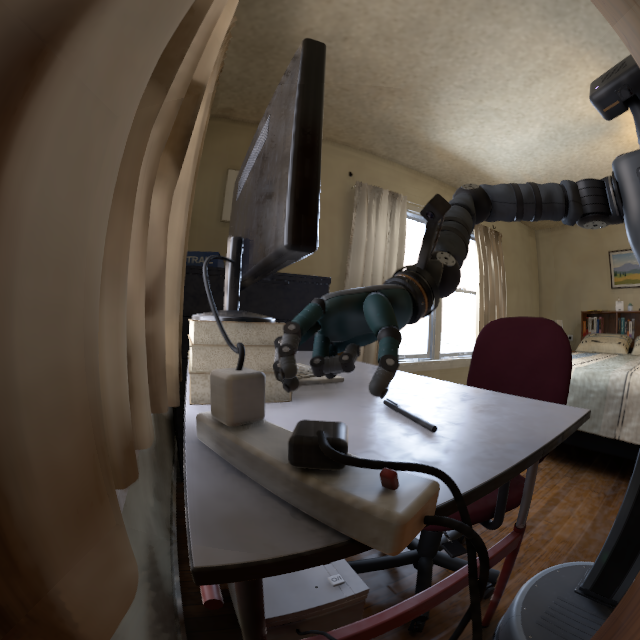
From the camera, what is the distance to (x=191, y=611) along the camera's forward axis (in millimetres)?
544

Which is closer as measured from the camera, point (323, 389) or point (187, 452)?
point (187, 452)

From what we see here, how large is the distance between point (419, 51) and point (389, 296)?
1767 mm

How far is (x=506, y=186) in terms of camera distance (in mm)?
451

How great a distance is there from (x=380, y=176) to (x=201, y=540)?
276.3cm

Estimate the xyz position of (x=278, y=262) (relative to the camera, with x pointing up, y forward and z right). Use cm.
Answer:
(7.1, 36.3, -5.1)

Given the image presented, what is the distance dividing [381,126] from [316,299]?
89.61 inches

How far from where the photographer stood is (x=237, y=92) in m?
1.575

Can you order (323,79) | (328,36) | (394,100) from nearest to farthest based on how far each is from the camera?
(323,79) < (328,36) < (394,100)

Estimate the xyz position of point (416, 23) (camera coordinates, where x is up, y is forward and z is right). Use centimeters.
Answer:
(150.3, 93.9, 48.9)

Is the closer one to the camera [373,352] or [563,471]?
[563,471]

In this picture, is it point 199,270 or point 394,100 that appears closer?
point 199,270

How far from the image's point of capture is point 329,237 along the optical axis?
2.229 metres

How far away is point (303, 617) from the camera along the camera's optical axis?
29.3 centimetres

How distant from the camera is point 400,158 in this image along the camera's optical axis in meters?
2.422

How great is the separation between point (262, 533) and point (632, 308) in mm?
4305

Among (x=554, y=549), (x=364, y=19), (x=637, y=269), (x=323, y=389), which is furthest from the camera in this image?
(x=637, y=269)

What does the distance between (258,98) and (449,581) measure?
96.27 inches

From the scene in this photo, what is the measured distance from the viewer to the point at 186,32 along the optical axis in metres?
0.160

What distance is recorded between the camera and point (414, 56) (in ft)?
3.904

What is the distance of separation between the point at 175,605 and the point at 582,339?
4421mm

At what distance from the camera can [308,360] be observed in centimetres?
103.1

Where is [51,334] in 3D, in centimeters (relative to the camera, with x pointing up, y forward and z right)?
(-0.4, 5.8, -7.1)
